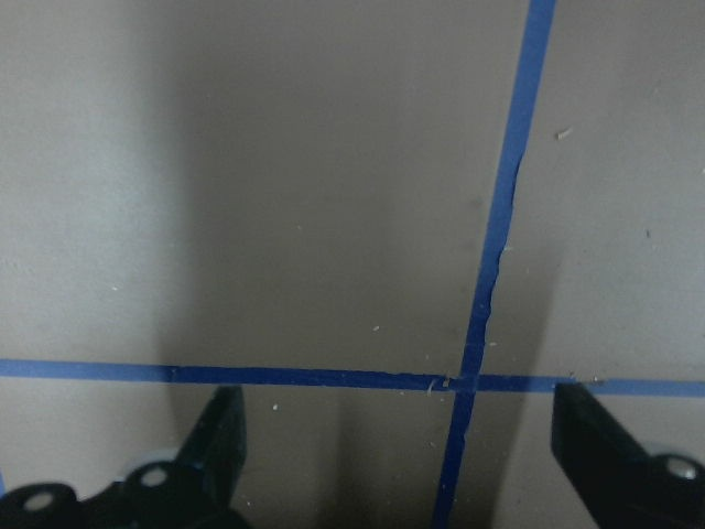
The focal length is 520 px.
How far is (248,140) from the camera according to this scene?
20.6cm

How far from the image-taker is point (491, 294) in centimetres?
23.6

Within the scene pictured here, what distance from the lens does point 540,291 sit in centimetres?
23.7

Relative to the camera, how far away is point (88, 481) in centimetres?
27.0

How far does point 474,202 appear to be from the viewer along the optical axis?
21.9 cm

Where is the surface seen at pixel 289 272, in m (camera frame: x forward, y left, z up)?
(0.228, 0.032, -0.004)

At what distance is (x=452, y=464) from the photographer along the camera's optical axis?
0.275 metres

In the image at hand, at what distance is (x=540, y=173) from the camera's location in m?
0.215

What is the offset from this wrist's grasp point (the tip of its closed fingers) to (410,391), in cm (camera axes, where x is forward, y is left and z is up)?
(9.7, -1.3, -2.5)

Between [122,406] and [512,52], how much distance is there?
0.780 feet

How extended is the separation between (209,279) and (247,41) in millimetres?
100

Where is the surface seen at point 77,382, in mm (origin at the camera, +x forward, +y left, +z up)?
(247, 136, -58)

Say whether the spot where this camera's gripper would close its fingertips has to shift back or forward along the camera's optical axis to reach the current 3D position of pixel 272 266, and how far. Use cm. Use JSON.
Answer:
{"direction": "forward", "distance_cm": 6.8}

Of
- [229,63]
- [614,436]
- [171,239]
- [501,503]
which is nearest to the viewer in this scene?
[614,436]

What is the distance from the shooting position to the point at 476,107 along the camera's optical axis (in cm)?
20.4

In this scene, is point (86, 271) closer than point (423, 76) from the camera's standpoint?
No

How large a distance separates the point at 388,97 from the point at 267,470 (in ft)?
0.647

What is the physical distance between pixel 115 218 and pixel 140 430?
0.366 ft

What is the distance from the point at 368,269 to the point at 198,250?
0.244 ft

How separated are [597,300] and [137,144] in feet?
0.697

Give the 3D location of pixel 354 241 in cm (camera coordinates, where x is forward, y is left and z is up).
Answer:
(22.4, 0.3, 0.9)

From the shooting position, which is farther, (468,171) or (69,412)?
(69,412)

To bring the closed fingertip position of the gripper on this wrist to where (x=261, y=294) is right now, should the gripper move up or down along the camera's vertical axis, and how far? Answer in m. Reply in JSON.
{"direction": "up", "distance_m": 0.024}

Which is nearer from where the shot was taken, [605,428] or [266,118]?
[605,428]

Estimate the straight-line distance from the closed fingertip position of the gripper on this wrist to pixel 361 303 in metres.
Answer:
0.080

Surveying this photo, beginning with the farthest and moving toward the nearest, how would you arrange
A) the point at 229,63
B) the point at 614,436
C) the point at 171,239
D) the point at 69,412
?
the point at 69,412
the point at 171,239
the point at 229,63
the point at 614,436

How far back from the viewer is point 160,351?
24.2 centimetres
